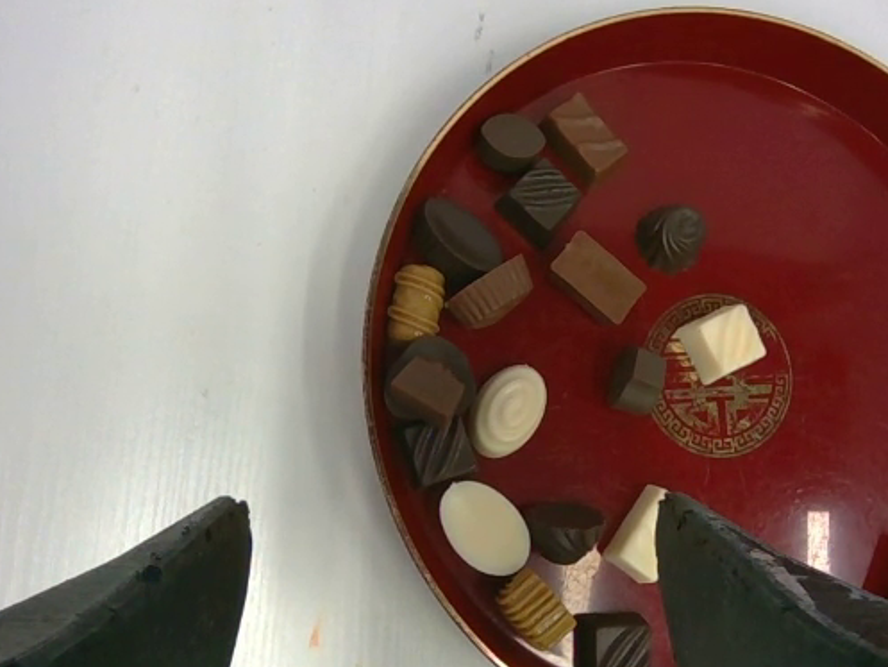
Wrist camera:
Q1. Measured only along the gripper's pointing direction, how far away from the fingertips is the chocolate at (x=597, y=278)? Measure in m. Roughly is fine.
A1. 0.15 metres

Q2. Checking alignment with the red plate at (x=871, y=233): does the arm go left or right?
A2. Right

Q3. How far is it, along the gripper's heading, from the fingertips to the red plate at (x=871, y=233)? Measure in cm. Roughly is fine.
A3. 20 centimetres

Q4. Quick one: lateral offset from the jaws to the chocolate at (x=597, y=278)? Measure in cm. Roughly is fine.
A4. 6 centimetres to the right

